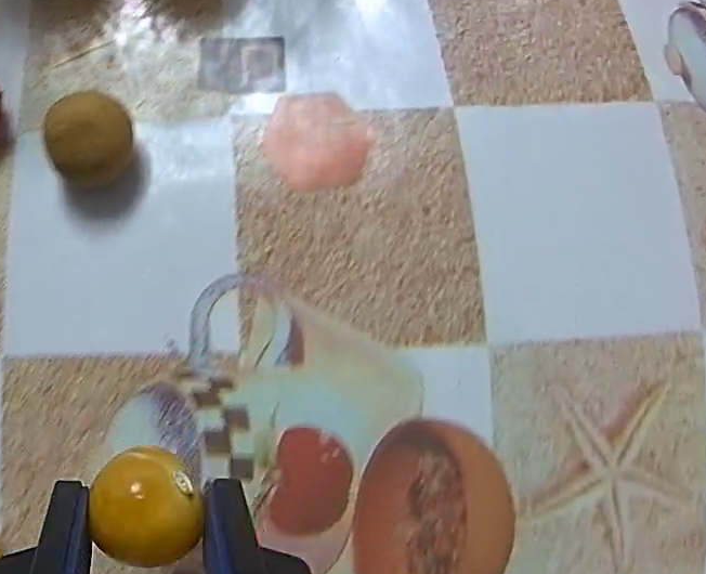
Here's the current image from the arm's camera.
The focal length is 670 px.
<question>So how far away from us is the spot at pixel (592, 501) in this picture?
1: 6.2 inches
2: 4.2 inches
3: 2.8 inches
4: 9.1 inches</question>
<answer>1</answer>
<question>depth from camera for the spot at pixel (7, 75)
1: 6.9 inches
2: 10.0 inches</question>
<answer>1</answer>
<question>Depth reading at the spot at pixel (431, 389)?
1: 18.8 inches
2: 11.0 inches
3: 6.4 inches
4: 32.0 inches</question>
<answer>3</answer>
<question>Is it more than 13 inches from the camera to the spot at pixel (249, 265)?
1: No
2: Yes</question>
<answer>1</answer>
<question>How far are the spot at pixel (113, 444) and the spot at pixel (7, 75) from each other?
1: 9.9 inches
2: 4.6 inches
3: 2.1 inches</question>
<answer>2</answer>
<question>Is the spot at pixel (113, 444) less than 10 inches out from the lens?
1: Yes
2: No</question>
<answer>1</answer>
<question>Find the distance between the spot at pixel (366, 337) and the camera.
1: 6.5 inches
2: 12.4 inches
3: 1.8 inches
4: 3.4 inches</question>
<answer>1</answer>
